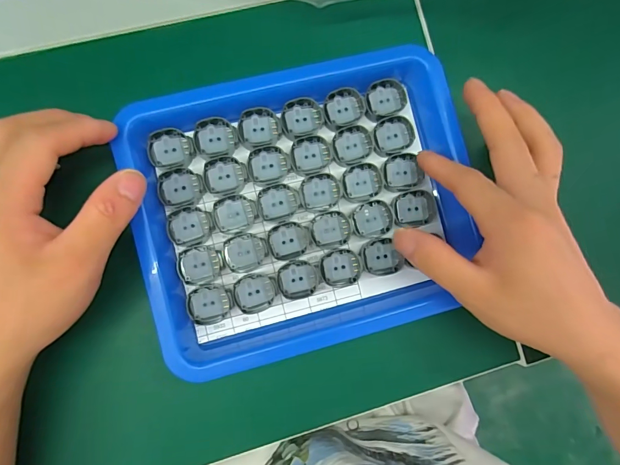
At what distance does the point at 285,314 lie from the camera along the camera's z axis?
10.10 inches

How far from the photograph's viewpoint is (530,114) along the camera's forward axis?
23.0cm

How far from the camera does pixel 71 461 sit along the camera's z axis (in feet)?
0.794

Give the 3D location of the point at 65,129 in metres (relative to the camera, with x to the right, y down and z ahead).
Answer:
(-0.124, -0.052, 0.194)

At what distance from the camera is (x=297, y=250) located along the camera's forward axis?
25.4 centimetres

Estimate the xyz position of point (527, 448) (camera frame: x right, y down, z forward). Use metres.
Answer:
(0.578, 0.574, 1.017)

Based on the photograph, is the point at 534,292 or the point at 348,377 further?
the point at 348,377

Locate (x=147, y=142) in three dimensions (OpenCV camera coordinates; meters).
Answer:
(-0.104, -0.058, 0.243)

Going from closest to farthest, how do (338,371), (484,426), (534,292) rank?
(534,292) < (338,371) < (484,426)

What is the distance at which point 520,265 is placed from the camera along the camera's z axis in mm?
197

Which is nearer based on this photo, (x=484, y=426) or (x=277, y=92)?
(x=277, y=92)

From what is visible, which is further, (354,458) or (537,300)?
(354,458)

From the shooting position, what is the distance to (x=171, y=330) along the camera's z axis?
0.231 m

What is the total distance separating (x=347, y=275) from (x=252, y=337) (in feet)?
0.249

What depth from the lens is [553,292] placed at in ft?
0.640

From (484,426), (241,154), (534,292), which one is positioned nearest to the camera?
(534,292)

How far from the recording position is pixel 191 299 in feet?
0.803

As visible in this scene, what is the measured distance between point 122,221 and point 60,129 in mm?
54

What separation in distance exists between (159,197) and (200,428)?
164 mm

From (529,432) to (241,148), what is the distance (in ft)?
3.738

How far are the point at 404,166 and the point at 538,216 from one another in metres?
0.093

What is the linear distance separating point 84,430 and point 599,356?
12.15 inches

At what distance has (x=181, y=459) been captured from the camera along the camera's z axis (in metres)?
0.263
